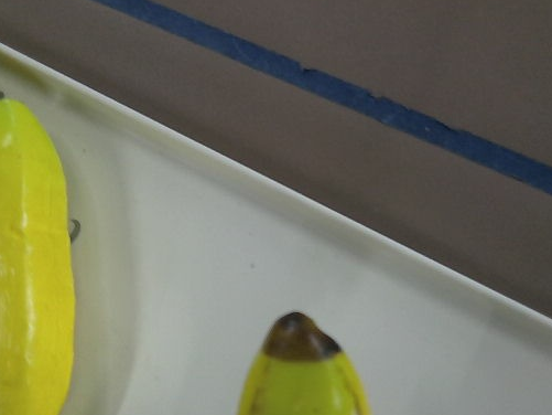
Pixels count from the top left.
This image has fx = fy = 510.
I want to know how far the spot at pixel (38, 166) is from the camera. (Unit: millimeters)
207 millimeters
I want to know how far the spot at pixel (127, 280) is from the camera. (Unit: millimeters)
223 millimeters
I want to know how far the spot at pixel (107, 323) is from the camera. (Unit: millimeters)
222 millimeters
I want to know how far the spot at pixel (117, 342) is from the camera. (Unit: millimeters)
221 millimeters
